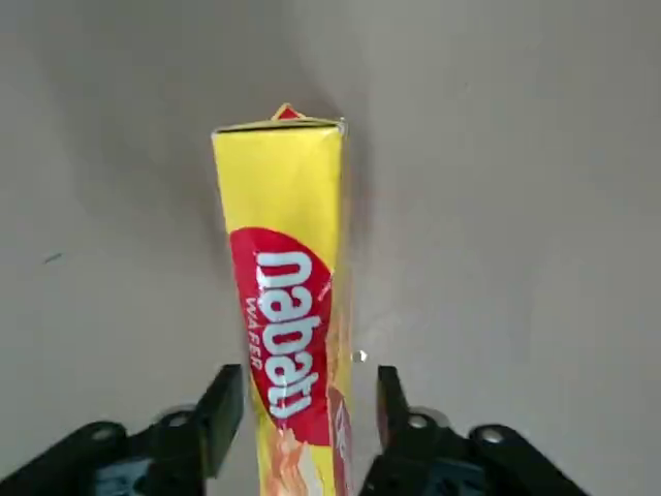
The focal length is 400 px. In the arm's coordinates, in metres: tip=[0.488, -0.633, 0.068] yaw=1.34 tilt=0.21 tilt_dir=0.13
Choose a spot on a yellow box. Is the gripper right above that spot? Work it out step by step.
Yellow box: at (279, 165)
Spot straight below the gripper: (311, 383)
Error right in the picture ≈ -0.006 m
Error up in the picture ≈ 0.086 m
Picture right, in the arm's axes = (cos(yaw), sin(yaw)) = (cos(1.34), sin(1.34)) = (0.229, 0.973)
Picture up, in the arm's axes = (-sin(yaw), cos(yaw)) = (-0.973, 0.229)
Move = error right * picture right + error up * picture up = -0.006 * (0.229, 0.973) + 0.086 * (-0.973, 0.229) = (-0.085, 0.014) m
Goal = tip + move = (0.488, -0.633) + (-0.085, 0.014) = (0.403, -0.619) m
Distance to move = sqrt((-0.085)^2 + 0.014^2) = 0.086 m
Lined up (within 0.02 m)? 0.086 >= 0.02, so no
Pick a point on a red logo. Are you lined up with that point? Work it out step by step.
Red logo: at (283, 279)
Spot straight below the gripper: (311, 383)
Error right in the picture ≈ -0.007 m
Error up in the picture ≈ 0.054 m
Picture right, in the arm's axes = (cos(yaw), sin(yaw)) = (cos(1.34), sin(1.34)) = (0.229, 0.973)
Picture up, in the arm's axes = (-sin(yaw), cos(yaw)) = (-0.973, 0.229)
Move = error right * picture right + error up * picture up = -0.007 * (0.229, 0.973) + 0.054 * (-0.973, 0.229) = (-0.054, 0.006) m
Goal = tip + move = (0.488, -0.633) + (-0.054, 0.006) = (0.434, -0.627) m
Distance to move = sqrt((-0.054)^2 + 0.006^2) = 0.054 m
Lined up (within 0.02 m)? 0.054 >= 0.02, so no
